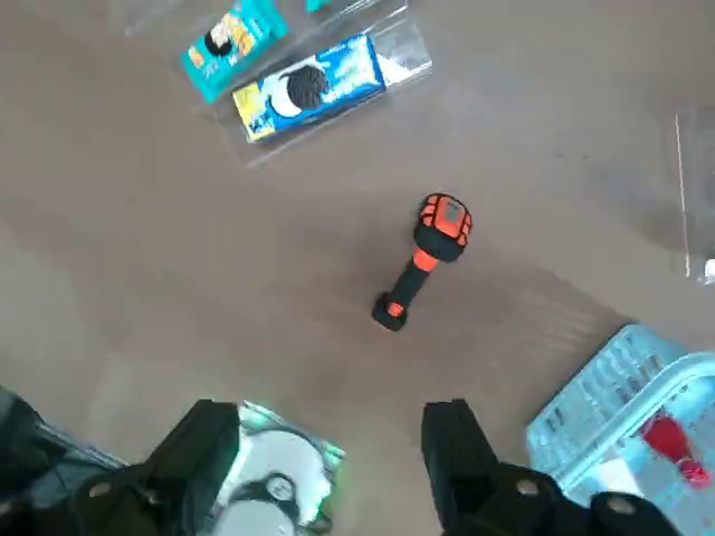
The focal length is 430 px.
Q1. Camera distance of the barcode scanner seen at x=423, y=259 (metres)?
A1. Depth: 0.565 metres.

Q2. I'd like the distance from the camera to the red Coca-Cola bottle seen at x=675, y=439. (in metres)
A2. Roughly 0.534 metres.

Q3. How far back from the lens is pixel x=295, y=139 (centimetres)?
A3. The camera is 60.9 centimetres from pixel x=295, y=139.

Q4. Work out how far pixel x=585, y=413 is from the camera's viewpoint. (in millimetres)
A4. I'd say 580 millimetres.

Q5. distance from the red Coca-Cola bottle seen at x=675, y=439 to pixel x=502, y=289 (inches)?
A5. Around 11.0 inches.

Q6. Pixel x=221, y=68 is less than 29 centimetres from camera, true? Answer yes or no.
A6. no

